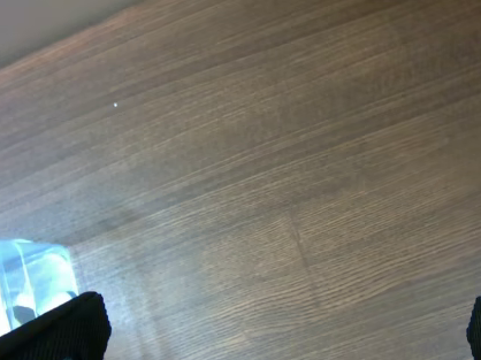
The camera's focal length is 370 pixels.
* **end effector lateral offset to the container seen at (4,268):** left by 24.1cm
* **the container axial distance ahead of gripper:** 17.7cm
